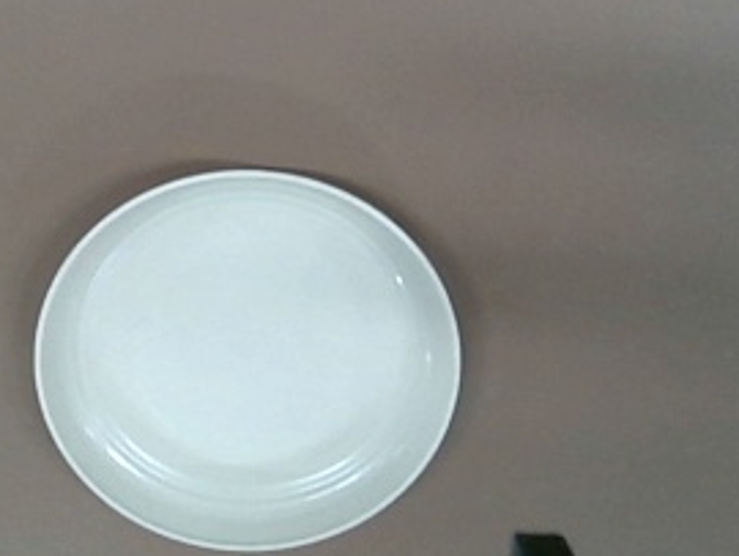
Query: How much distance lies between the surface at (630, 302) and the surface at (307, 236), point to point?
A) 119 centimeters B) 61 centimeters C) 16 centimeters D) 31 centimeters
Result: C
Query: Camera distance of the surface at (485, 327)?
A) 35 centimeters B) 52 centimeters C) 116 centimeters D) 78 centimeters
Result: B
Query: Check which of the surface at (639, 31) and the surface at (329, 543) is farther from the camera.
A) the surface at (639, 31) B) the surface at (329, 543)
Result: B
Query: How distant is the surface at (485, 327) from the surface at (639, 31)?
A) 16 centimeters B) 5 centimeters C) 9 centimeters D) 28 centimeters
Result: A
